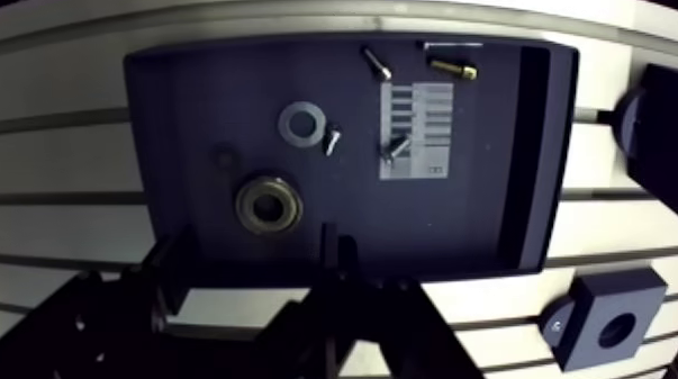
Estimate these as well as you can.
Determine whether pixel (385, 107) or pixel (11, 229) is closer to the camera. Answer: pixel (385, 107)
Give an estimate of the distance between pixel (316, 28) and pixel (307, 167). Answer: 0.069 m
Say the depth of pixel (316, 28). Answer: 0.196 m
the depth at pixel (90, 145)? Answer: 0.216 m
